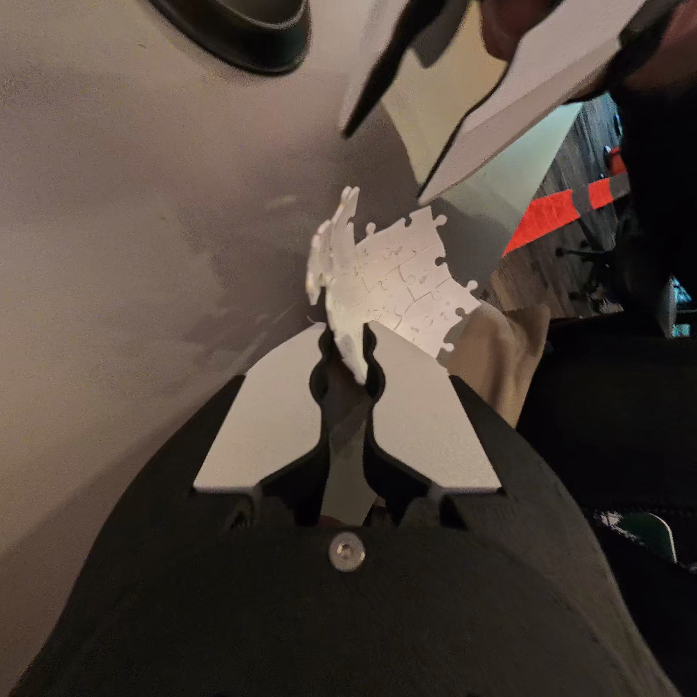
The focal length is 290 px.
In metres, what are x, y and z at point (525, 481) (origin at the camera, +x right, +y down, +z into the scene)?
(0.038, 0.029, 0.063)

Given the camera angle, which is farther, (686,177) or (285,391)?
(686,177)

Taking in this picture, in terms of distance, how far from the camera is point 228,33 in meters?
0.123

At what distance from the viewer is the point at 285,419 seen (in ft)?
0.256

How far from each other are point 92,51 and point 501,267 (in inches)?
73.74

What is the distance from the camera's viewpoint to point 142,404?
0.343ft

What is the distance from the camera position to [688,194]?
0.760 ft

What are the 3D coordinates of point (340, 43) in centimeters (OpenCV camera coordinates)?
(-0.4, -17.5, 16.8)

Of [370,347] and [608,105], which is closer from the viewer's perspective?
[370,347]

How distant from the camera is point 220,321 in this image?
122 mm

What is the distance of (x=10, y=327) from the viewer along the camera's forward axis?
87 millimetres

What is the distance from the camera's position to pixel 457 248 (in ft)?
0.741

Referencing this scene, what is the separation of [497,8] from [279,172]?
12.3 cm

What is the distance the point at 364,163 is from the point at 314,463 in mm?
173

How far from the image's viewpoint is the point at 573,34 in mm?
84

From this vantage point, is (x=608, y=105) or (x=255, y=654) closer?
(x=255, y=654)
